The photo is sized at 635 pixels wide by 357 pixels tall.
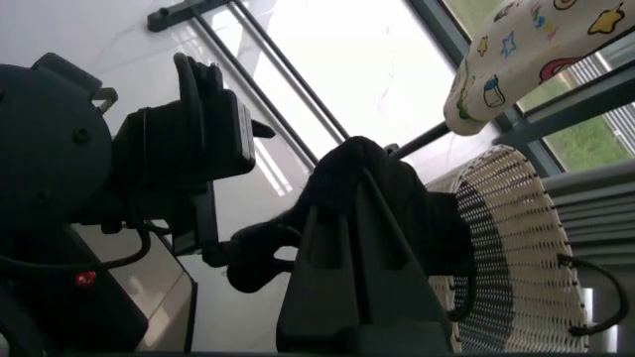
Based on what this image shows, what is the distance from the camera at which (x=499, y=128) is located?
1293mm

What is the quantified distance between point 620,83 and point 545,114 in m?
0.235

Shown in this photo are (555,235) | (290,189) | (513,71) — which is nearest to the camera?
(513,71)

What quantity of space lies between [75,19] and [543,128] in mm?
1511

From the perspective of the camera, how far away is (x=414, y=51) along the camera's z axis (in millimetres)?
1247

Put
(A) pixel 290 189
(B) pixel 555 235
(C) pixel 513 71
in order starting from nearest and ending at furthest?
(C) pixel 513 71 → (B) pixel 555 235 → (A) pixel 290 189

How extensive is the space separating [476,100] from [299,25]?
2.813ft

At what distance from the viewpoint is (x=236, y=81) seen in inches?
38.27

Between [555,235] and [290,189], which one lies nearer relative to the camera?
[555,235]

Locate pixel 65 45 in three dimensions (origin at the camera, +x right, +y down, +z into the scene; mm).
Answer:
(-665, -353, 845)

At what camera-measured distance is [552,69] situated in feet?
1.081

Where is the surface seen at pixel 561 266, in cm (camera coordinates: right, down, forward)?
(49.5, 18.0, 64.0)

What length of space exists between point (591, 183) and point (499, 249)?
50.3cm

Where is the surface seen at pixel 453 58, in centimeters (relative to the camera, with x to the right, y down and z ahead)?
(55.6, -48.1, 128.6)

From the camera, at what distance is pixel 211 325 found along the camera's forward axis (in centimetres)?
76.9

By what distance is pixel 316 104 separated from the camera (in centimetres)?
102.9

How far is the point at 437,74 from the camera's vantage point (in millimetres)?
1255

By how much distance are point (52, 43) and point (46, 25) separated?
0.057 meters

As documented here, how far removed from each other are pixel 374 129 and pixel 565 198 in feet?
2.208

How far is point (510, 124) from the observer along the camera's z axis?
1255 mm

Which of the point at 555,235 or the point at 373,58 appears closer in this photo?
the point at 555,235

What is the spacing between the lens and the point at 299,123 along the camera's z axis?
39.36 inches
